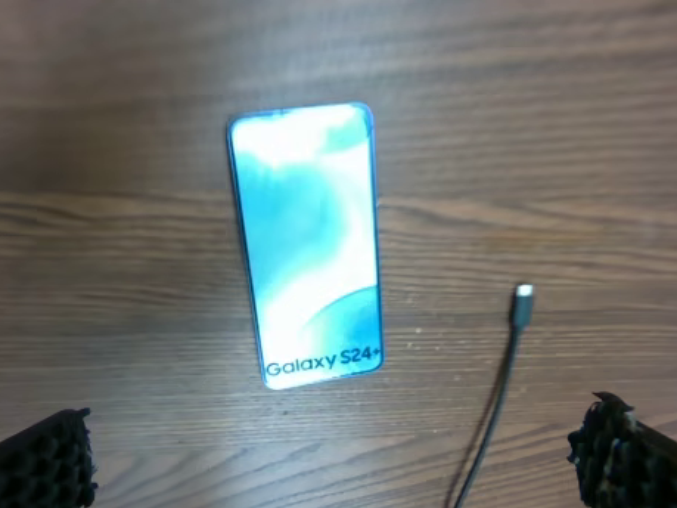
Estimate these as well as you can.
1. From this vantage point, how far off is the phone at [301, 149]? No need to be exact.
Estimated at 10 inches.
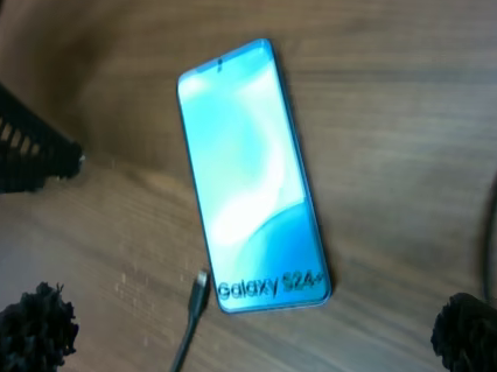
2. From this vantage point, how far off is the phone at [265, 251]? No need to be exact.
Estimated at 9 inches.
